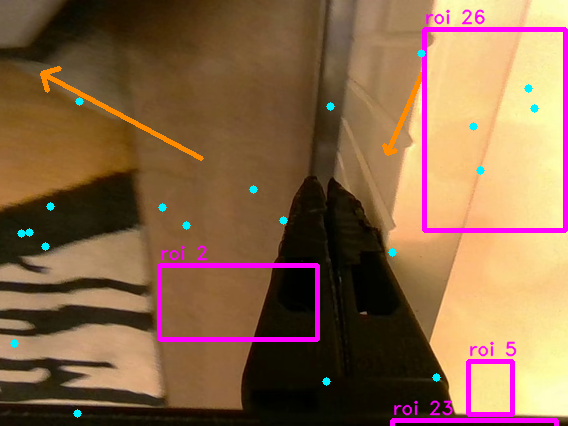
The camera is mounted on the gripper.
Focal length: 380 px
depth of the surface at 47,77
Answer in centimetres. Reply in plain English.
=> The surface at 47,77 sits about 47.4cm away.
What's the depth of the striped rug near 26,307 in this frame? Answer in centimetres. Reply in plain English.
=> That's 62.4cm.
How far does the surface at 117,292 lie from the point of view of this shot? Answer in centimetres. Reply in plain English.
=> Maybe 61.6cm.
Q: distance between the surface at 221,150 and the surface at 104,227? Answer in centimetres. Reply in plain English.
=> It comes to 21.4cm.
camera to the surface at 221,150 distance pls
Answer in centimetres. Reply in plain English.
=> Estimated at 51.5cm.
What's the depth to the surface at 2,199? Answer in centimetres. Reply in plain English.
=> The surface at 2,199 sits about 54.3cm away.
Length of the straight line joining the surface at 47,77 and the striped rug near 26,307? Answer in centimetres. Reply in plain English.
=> roughly 37.7cm
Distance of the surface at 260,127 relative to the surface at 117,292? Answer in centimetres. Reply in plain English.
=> That's roughly 35.6cm.
